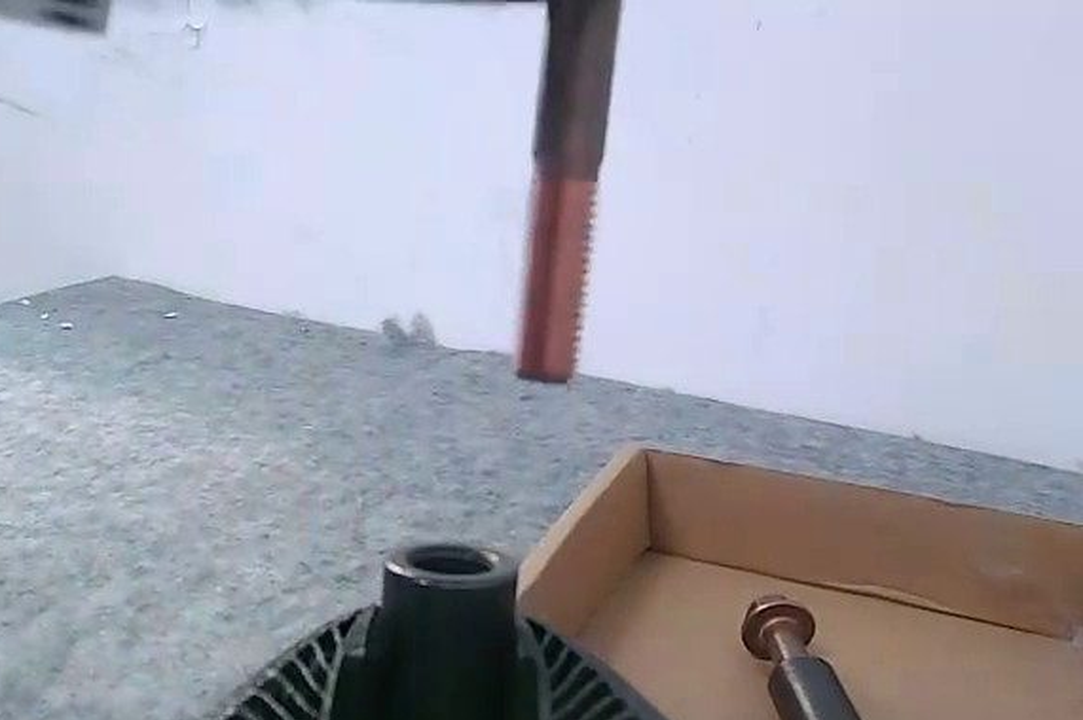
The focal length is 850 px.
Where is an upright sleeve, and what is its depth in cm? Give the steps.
Position in the image: (440, 711)
Edge pixels: (374, 689), (514, 682)
Apparent span = sqrt((514 - 374)**2 + (689 - 682)**2) = 140 px
True span ~ 1.9 cm
Distance from the camera = focal length * true span / apparent span = 850 * 1.9 / 140 = 11.5 cm
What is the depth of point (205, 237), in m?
0.591
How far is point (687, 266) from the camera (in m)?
0.428
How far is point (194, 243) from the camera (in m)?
0.599
